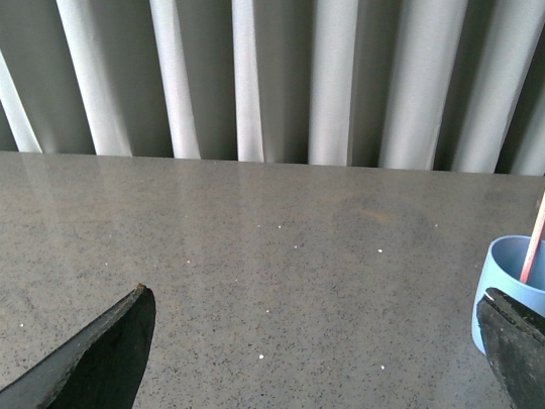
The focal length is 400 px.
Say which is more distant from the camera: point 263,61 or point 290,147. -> point 290,147
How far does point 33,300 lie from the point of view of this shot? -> 43 cm
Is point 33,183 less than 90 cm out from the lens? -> yes
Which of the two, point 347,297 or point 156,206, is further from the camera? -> point 156,206
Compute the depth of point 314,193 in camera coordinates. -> 65 cm
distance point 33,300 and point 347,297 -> 34 cm
